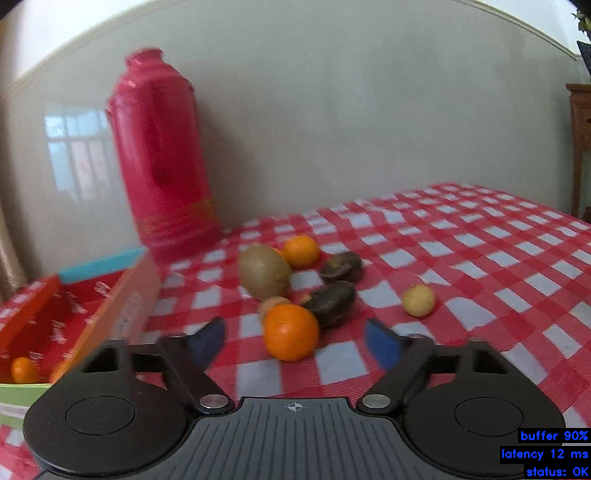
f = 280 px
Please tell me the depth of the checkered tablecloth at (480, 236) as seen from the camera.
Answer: 30.5 centimeters
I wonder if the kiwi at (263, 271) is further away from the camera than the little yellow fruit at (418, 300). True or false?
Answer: true
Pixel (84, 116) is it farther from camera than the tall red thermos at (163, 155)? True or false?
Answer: true
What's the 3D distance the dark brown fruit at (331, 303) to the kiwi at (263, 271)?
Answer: 7.3 centimeters
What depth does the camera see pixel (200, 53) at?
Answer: 41.6 centimeters
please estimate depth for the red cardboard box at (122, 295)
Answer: 21.2 centimeters
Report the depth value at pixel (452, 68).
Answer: 47.7 centimeters
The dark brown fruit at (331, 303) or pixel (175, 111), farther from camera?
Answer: pixel (175, 111)
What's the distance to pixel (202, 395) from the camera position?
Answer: 6.2 centimeters
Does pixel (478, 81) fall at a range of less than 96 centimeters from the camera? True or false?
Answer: true
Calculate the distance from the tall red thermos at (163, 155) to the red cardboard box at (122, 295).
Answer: 22.1 centimeters
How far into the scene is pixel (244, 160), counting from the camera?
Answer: 51.0 centimeters
